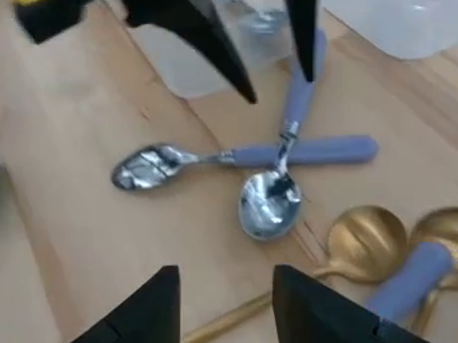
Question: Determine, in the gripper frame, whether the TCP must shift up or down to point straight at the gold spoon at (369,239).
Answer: In gripper coordinates, the vertical direction toward the gold spoon at (369,239) is down.

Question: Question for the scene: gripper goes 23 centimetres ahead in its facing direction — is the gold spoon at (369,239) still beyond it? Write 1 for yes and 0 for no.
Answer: 0

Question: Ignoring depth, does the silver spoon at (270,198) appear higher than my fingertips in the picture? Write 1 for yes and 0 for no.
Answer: 1.

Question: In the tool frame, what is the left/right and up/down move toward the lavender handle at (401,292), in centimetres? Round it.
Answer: Shift 9 centimetres to the right and 6 centimetres down.

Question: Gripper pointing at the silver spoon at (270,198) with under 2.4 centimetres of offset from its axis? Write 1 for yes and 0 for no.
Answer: 0

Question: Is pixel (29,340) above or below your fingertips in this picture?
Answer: In the picture, pixel (29,340) is below the fingertips.

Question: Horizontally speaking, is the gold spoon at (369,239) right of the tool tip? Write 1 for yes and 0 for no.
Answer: 1

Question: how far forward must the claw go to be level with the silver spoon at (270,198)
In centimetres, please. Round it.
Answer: Roughly 13 centimetres ahead of the tips.

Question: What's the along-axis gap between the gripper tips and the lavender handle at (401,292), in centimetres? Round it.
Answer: The lavender handle at (401,292) is 9 centimetres ahead.

